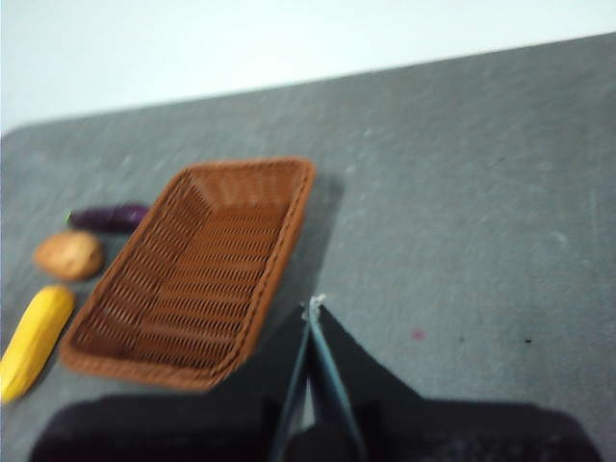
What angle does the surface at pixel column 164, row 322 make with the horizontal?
approx. 1 deg
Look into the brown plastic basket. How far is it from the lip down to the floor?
approx. 0.056 m
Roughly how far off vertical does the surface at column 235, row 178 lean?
approx. 11 deg
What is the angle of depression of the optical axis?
approx. 44 deg
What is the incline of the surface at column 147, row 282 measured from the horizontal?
approx. 71 deg
